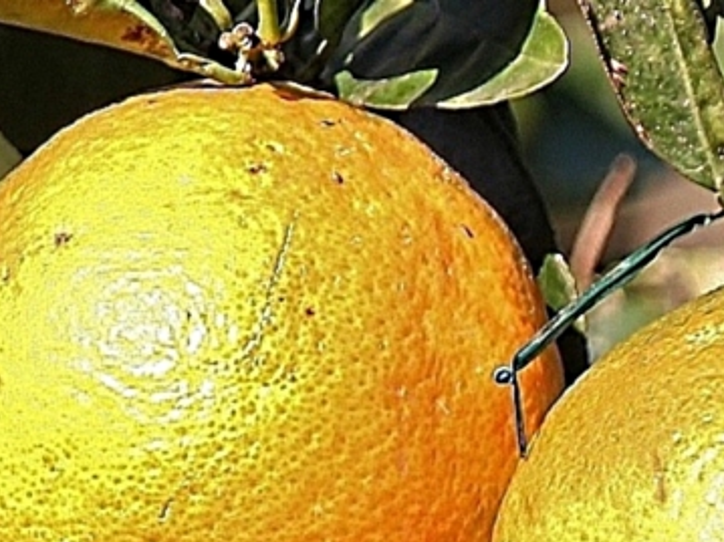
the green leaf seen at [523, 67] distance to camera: 0.382 m
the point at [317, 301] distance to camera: 0.344 m
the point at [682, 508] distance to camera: 0.327 m
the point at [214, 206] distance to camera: 0.346 m
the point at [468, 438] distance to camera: 0.350 m
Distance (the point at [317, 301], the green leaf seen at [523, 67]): 0.052 m
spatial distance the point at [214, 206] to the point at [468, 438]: 0.037 m
